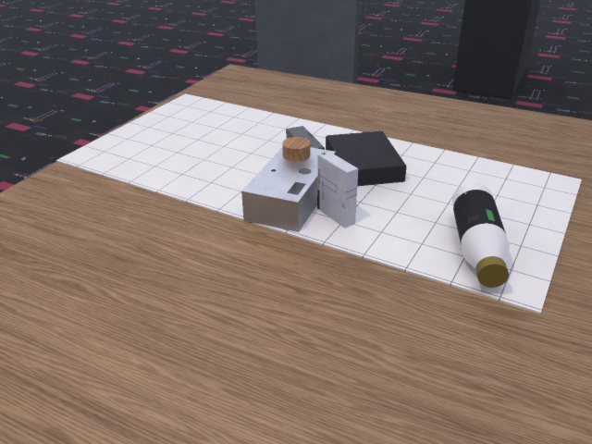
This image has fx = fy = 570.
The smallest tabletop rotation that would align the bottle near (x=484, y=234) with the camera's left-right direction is 84°.
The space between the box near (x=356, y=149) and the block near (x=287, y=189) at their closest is 0.5 cm.
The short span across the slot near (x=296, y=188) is 1.4 cm.
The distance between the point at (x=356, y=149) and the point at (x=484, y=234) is 26.6 cm.
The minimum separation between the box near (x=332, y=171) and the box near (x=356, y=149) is 4.8 cm.
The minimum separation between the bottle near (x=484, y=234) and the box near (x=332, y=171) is 11.5 cm.
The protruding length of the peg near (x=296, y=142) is 1.8 cm.
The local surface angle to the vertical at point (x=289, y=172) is 90°.
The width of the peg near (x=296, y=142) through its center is 3.6 cm.
